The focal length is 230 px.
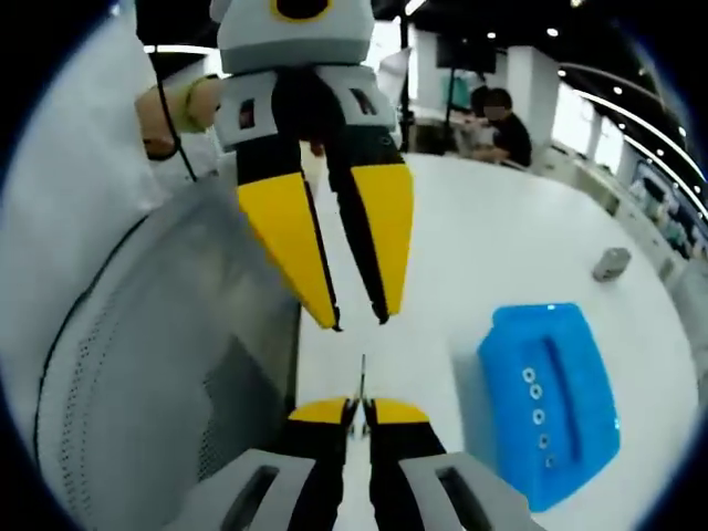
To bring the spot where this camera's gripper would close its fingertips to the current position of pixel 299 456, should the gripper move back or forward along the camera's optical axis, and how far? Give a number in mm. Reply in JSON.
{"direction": "back", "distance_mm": 71}

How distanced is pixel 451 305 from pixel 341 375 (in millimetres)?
136

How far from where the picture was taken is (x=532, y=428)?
99mm

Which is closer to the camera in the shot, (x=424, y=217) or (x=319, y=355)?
(x=319, y=355)

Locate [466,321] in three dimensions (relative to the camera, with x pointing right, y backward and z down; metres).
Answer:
(0.113, -0.222, 0.041)

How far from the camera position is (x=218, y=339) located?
161mm

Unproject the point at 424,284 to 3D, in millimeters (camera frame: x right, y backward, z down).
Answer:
(75, -257, 3)

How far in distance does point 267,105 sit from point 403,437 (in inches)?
5.34

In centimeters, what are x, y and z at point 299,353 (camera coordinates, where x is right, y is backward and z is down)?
(-5.3, -20.2, 6.5)

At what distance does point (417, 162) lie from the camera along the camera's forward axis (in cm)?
56.4

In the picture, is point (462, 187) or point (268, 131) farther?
point (462, 187)

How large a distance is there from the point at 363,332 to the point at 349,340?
0.02 m

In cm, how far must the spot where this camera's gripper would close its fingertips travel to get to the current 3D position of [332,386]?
6.5

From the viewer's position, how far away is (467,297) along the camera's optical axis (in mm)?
244

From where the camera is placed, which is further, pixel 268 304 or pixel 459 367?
pixel 268 304

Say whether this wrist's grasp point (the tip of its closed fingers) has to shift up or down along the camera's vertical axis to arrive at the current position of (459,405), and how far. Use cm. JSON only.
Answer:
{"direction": "down", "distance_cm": 4.2}

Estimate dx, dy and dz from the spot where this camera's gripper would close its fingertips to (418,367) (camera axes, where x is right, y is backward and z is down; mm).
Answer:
(49, -65, 13)

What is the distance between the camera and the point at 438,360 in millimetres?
195

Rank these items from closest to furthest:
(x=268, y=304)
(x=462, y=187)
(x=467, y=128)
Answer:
1. (x=268, y=304)
2. (x=462, y=187)
3. (x=467, y=128)

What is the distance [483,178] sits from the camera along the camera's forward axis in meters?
0.51

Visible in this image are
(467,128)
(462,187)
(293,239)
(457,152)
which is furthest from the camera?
(457,152)

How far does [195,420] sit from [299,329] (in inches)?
5.25

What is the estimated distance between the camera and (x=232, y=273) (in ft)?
0.60

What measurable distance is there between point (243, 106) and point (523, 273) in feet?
1.15

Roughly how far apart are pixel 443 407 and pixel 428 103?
4.24 m

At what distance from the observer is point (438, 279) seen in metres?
0.26

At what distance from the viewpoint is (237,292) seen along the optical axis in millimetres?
186
